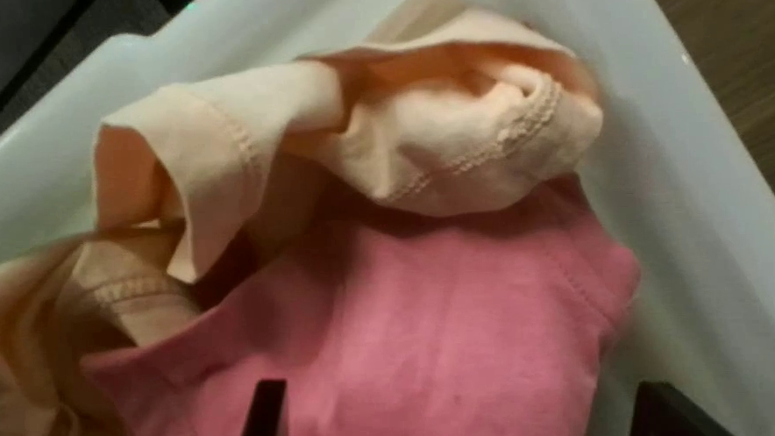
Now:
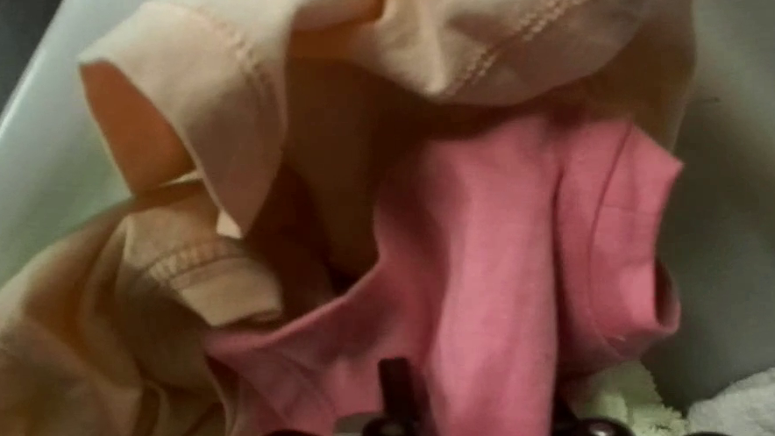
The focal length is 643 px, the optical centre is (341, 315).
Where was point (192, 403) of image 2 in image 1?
[99, 434]
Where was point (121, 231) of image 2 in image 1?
[76, 254]
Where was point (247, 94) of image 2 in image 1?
[241, 177]
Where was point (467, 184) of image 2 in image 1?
[390, 276]
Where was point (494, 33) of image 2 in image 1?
[431, 164]
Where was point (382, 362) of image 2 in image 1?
moved
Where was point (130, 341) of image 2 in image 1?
[58, 364]
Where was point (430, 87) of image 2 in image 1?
[375, 192]
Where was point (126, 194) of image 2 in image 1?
[90, 227]
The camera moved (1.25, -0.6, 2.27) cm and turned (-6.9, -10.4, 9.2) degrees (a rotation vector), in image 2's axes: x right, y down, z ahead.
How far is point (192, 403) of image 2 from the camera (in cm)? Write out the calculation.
In image 1: (99, 434)
Lens distortion: small
Without the rotation = (99, 434) rotated by (6.9, 10.4, -9.2) degrees = (242, 377)
Disparity in x = 242 - 192 = 50 px
Pixels from centre = 242 - 341 = -99 px
Depth = (focal length * move right - pixels from centre * move ahead) / disparity = (643 * 1.25 - (-99) * 2.27) / 50 = (803.75 - (-224.73)) / 50 = 1028.48 / 50 = 20.6 cm
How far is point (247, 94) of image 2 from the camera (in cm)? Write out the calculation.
In image 1: (241, 177)
Lens distortion: small
Without the rotation = (241, 177) rotated by (6.9, 10.4, -9.2) degrees = (329, 105)
Disparity in x = 329 - 247 = 82 px
Pixels from centre = 329 - 341 = -12 px
Depth = (focal length * move right - pixels from centre * move ahead) / disparity = (643 * 1.25 - (-12) * 2.27) / 82 = (803.75 - (-27.24)) / 82 = 830.99 / 82 = 10.1 cm
